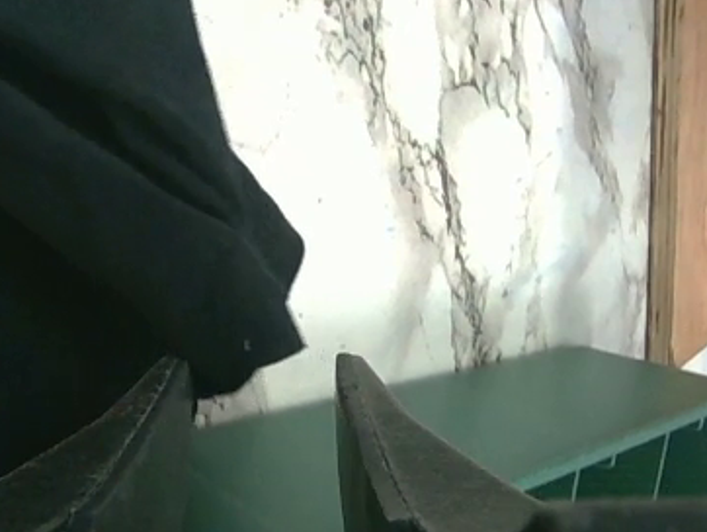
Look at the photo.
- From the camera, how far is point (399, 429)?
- About 0.103 m
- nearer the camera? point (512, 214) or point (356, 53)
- Point (356, 53)
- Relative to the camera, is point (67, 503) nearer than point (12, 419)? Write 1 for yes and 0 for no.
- 1
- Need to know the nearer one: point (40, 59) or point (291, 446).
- Point (40, 59)
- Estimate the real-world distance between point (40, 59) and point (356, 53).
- About 0.116 m
